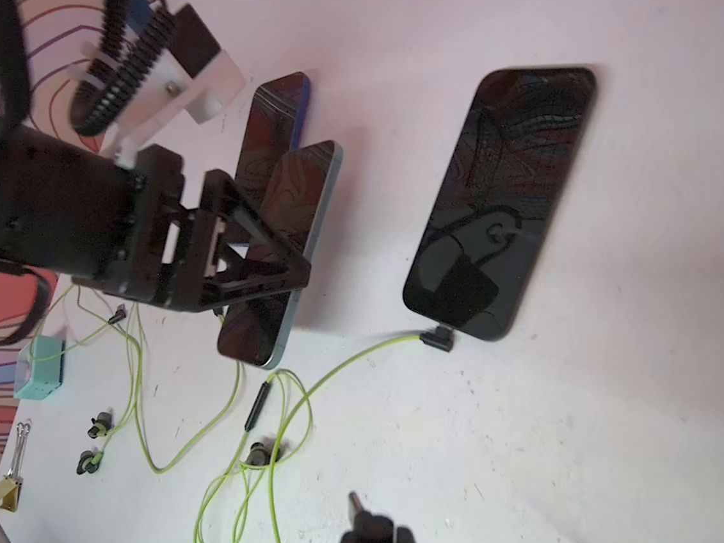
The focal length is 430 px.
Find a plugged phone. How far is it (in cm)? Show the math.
Pixel: (504, 203)
Edge pixels: (450, 328), (547, 66)
Span in the image = √((547 - 450)² + (328 - 66)²) = 279 px
Physical span ≈ 15.4 cm
Depth = focal length · physical span / span in the image = 430 · 15.4 / 279 = 23.7 cm
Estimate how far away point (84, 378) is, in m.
0.506
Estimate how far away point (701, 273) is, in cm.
19.3
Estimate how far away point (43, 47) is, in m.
0.621
